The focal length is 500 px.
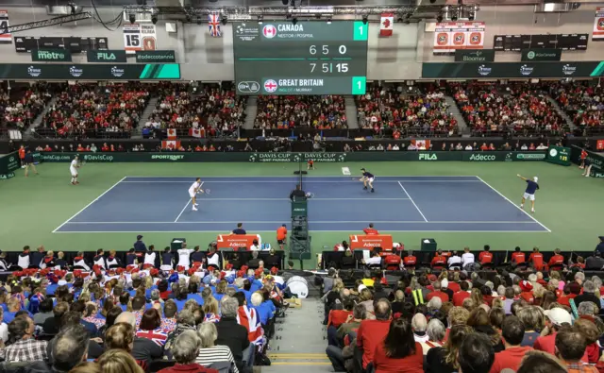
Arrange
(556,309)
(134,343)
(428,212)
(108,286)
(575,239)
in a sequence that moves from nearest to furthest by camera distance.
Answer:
1. (134,343)
2. (556,309)
3. (108,286)
4. (575,239)
5. (428,212)

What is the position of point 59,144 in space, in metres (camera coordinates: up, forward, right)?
(3.23, 38.72, -18.86)

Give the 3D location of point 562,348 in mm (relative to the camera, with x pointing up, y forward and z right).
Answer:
(-1493, 4570, 2391)

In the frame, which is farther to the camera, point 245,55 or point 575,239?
point 245,55

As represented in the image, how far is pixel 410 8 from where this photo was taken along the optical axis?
38.5 meters

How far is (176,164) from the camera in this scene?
37.6 metres

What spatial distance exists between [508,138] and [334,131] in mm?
14013

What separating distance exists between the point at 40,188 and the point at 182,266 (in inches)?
736

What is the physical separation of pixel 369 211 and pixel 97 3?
105ft

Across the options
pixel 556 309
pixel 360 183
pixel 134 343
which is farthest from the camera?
pixel 360 183

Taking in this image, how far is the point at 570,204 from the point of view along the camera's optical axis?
87.1 ft

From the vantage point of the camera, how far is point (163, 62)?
128 feet

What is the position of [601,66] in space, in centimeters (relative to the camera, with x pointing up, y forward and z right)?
(967, 4009, 2417)

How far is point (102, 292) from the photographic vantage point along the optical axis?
1048cm

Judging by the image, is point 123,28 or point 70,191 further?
point 123,28

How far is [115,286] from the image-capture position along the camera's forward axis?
10.6m

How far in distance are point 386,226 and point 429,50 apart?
26099 millimetres

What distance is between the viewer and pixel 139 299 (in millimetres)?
8711

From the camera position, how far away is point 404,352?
5367mm

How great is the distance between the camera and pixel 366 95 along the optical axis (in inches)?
1847

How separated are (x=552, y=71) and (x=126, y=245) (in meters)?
34.6

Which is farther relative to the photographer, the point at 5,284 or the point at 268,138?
the point at 268,138

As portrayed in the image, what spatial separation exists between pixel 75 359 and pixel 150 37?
37820 millimetres
